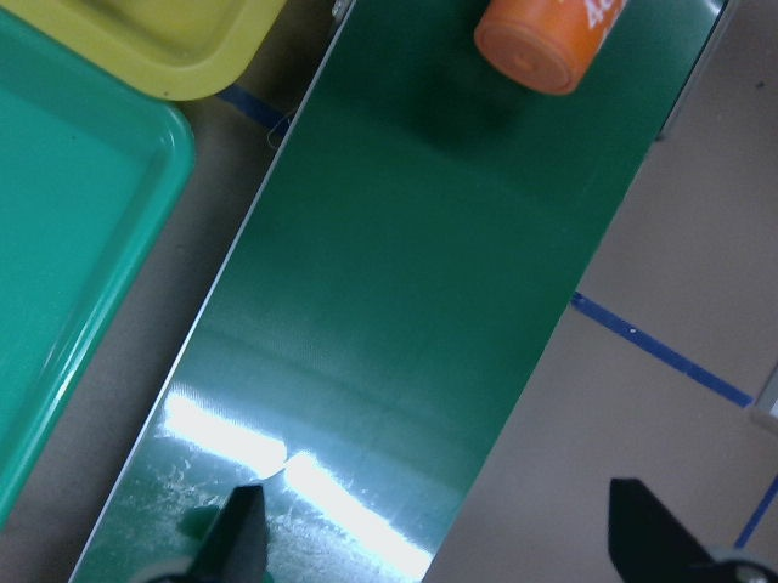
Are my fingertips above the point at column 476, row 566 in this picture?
Yes
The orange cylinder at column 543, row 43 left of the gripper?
No
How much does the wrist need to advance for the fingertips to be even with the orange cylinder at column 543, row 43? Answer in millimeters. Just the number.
33
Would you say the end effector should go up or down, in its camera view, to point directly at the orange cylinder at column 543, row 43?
up
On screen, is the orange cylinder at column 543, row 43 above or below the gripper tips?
Above
